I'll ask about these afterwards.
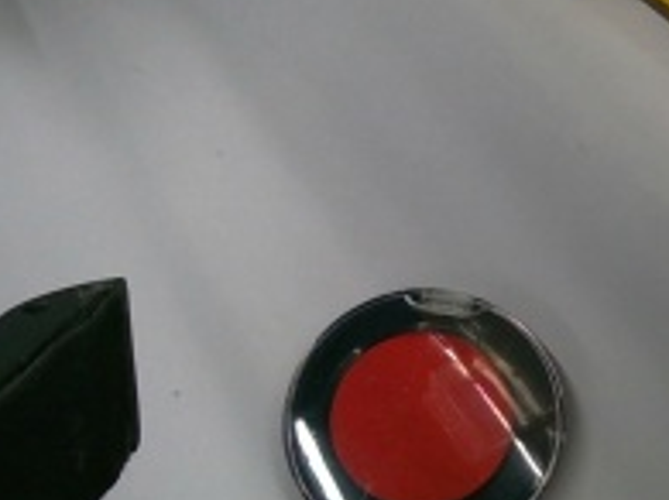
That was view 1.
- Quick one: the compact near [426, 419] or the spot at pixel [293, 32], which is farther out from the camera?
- The spot at pixel [293, 32].
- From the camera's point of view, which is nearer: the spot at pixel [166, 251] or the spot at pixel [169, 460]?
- The spot at pixel [169, 460].
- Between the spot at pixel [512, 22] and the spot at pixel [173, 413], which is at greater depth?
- The spot at pixel [512, 22].
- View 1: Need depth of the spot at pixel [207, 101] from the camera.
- 23.8 cm.
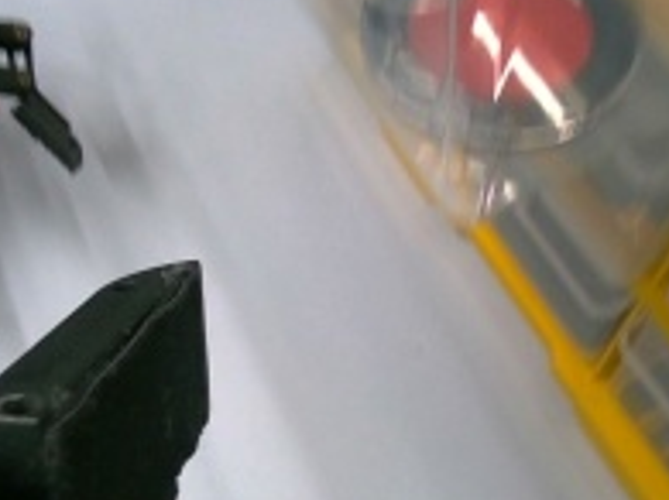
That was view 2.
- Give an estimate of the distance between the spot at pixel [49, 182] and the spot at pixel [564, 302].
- 29.1 cm.
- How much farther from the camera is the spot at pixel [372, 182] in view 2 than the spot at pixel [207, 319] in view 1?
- 22.0 cm.
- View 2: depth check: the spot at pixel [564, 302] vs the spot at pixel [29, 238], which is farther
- The spot at pixel [29, 238].
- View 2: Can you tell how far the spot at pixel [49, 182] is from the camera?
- 43.8 cm.
